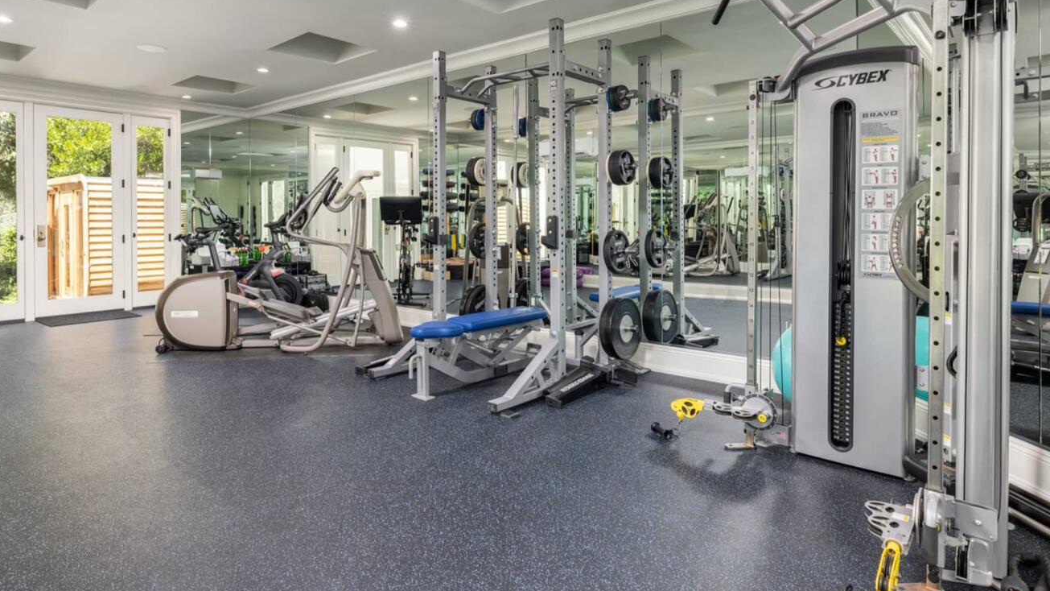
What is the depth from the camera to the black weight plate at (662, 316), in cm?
440.2
